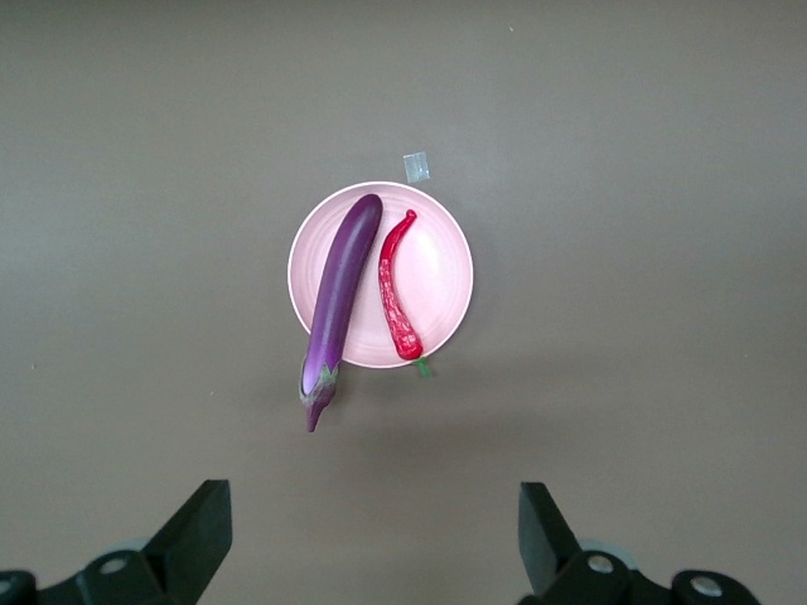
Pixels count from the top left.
Determine the lateral and vertical displacement of the end effector required to align it with the red chili pepper near column 405, row 337 in the gripper's own frame. Use inches.
=> right 0.3 inches; up 0.1 inches
What's the spacing between the jaw tips and the purple eggplant near column 348, row 252?
(A) 8.5 inches
(B) 14.2 inches
(C) 23.8 inches
=> B
how much the gripper must go left-right, up-down and front-back for touching the pink plate near column 433, row 257?
(A) right 1.5 inches; up 3.3 inches; forward 14.7 inches
(B) left 1.5 inches; down 3.3 inches; forward 14.7 inches
(C) right 1.5 inches; down 3.3 inches; forward 14.7 inches
(D) left 1.5 inches; up 3.3 inches; forward 14.7 inches
=> A
Would moving the gripper 34 inches in its pointing direction leave it still before the red chili pepper near column 405, row 337?
(A) No
(B) Yes
=> A
